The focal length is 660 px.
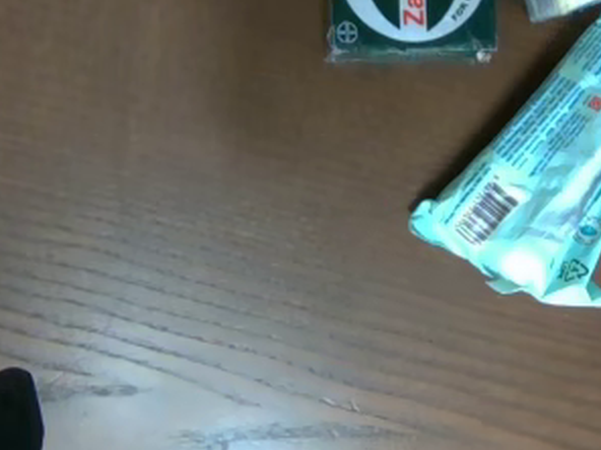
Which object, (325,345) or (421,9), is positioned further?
(325,345)

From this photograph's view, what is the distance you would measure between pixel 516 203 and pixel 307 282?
3.41 inches

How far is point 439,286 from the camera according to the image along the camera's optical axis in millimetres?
267

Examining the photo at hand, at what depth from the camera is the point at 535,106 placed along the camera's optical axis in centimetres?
24.2

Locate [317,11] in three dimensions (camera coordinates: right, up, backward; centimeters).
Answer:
(0.7, 8.4, -25.3)

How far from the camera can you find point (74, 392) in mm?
264

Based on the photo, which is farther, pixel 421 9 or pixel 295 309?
pixel 295 309

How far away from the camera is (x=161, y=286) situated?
26.2cm

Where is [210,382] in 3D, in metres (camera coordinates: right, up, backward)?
(-0.035, -0.061, -0.267)

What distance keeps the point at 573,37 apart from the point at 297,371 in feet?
0.581

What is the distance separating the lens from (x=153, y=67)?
253 millimetres

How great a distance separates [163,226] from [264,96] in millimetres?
63

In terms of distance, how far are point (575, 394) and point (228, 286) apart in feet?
0.500

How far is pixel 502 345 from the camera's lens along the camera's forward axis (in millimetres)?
271

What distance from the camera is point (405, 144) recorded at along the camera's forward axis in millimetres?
261

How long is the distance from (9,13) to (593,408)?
0.926 ft

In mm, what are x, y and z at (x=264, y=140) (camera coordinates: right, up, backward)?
(-13, 33, -258)

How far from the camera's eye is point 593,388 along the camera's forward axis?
27.6 centimetres

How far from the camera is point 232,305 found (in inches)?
10.38

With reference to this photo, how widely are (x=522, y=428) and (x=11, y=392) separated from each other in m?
0.233
